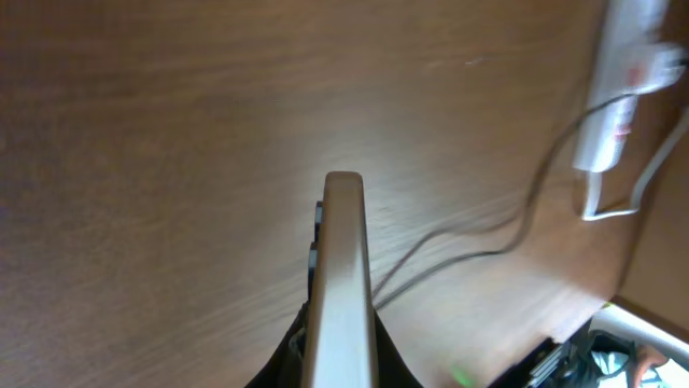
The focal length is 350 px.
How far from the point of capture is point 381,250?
292mm

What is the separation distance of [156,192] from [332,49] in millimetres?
128

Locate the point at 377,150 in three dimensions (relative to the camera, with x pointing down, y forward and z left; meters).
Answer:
(-0.032, 0.255, -0.023)

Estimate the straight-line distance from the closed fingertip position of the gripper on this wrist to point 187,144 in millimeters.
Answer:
133

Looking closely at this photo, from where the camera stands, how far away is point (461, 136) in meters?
0.30

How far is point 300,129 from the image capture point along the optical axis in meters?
0.22

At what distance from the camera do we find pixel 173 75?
16.8cm

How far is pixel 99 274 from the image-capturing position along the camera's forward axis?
0.18 m

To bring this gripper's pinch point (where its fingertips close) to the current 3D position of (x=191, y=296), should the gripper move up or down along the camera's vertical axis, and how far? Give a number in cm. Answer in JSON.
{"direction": "down", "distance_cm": 2.8}

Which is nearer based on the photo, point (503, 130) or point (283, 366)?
point (283, 366)

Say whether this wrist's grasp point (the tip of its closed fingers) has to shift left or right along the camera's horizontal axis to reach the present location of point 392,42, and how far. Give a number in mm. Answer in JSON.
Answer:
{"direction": "right", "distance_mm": 33}

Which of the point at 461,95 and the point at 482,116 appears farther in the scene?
the point at 482,116

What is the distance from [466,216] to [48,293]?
1.053 ft

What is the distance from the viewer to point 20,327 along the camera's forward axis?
16.5 cm

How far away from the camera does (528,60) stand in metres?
0.33

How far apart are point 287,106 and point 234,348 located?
0.546 ft

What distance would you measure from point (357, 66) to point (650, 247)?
33.55 inches

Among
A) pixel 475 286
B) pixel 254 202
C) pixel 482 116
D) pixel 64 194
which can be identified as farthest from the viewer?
pixel 475 286

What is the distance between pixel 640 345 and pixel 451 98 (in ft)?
8.55

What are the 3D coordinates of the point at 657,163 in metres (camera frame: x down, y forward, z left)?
(-0.058, 0.637, -0.575)

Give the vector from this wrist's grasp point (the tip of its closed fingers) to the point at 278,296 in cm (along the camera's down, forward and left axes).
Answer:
(3.8, 15.1, 4.6)

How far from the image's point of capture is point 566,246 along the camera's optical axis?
0.53 metres

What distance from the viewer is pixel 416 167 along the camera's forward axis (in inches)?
11.19

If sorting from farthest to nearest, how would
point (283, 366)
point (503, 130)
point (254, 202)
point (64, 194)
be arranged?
point (503, 130)
point (254, 202)
point (64, 194)
point (283, 366)

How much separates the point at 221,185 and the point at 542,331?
610 millimetres

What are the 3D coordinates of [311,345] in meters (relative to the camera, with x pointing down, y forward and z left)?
(0.029, 0.068, 0.007)

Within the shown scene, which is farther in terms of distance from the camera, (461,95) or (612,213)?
(612,213)
